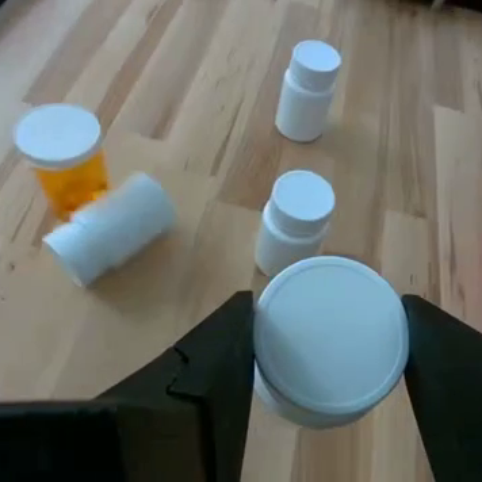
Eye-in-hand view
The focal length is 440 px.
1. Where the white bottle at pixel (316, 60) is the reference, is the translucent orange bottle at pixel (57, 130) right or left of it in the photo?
Left.
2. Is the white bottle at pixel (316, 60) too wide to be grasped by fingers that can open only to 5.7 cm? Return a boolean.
False
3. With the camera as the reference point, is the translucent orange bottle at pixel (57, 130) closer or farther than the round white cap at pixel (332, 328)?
Farther.
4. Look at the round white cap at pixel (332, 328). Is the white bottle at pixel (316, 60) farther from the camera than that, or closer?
Farther.
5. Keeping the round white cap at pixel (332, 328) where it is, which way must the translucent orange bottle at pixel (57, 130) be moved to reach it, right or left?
Right.
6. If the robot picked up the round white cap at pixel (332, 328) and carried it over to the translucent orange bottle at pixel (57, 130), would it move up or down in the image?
Up.
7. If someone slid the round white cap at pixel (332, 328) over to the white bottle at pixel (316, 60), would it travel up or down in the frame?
Up.
